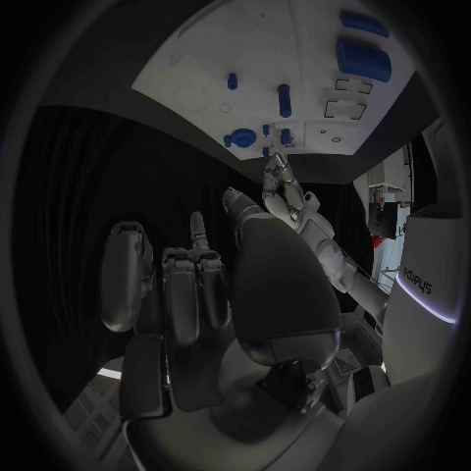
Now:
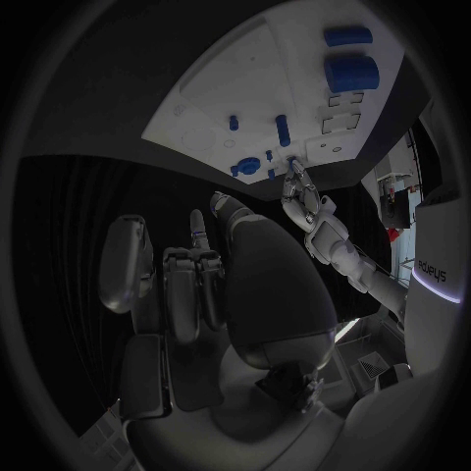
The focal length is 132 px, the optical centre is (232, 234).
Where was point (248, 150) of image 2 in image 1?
[245, 120]
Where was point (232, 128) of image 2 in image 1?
[229, 87]
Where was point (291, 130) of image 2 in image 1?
[293, 105]
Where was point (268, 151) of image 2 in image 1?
[265, 125]
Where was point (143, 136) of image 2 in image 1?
[133, 86]
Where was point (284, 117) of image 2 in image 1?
[287, 87]
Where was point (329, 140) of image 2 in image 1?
[330, 127]
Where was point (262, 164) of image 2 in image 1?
[258, 139]
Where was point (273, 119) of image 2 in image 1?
[275, 87]
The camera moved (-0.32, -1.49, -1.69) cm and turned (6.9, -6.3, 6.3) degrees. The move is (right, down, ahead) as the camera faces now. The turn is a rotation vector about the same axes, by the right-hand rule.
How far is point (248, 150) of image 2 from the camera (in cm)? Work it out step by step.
Same point in image 1: (245, 120)
Lens distortion: too large to triangulate
Depth by eye: about 27.3 cm
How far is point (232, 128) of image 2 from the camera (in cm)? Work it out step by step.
Same point in image 1: (229, 87)
Lens distortion: too large to triangulate
Depth by eye: about 16.1 cm
